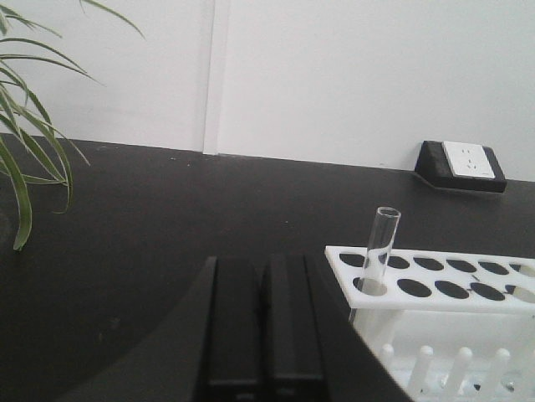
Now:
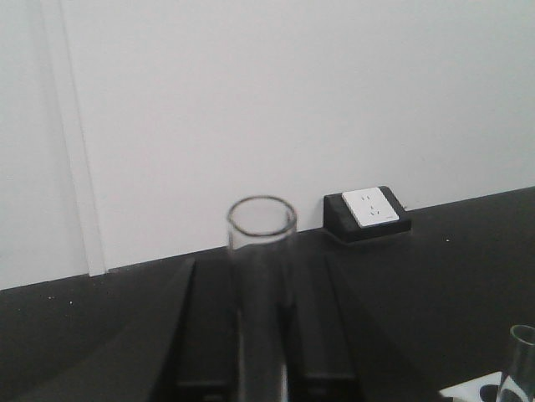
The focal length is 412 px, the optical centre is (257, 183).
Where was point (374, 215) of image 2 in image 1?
[470, 168]
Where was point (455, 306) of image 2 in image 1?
[532, 251]
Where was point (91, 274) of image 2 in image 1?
[204, 152]
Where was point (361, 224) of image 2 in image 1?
[455, 173]
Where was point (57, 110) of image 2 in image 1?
[212, 0]
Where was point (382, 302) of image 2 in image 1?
[461, 232]
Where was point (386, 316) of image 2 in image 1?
[462, 242]
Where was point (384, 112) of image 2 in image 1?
[509, 71]
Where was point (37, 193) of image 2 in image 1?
[180, 71]
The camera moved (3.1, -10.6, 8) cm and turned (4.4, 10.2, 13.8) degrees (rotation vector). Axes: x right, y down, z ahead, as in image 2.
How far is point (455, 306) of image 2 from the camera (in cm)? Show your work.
In image 1: (532, 251)
Lens distortion: small
With the camera's turn undone = (532, 251) rotated by (-4.4, -10.2, -13.8) degrees = (450, 222)
Parallax in y = 222 - 306 = -84 px
Pixels from centre = 222 - 183 = 39 px
Depth = (focal length × move down - pixels from centre × move ahead) / parallax = (412 × (-10.6) - 39 × 8) / (-84) = (-4367.2 - 312) / (-84) = -4679.2 / (-84) = 55.7 cm
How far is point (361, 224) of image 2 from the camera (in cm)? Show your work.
In image 1: (455, 173)
Lens distortion: small
With the camera's turn undone = (455, 173) rotated by (-4.4, -10.2, -13.8) degrees = (367, 169)
Parallax in y = 169 - 224 = -55 px
Pixels from centre = 169 - 183 = -14 px
Depth = (focal length × move down - pixels from centre × move ahead) / parallax = (412 × (-10.6) - (-14) × 8) / (-55) = (-4367.2 - (-112)) / (-55) = -4255.2 / (-55) = 77.4 cm
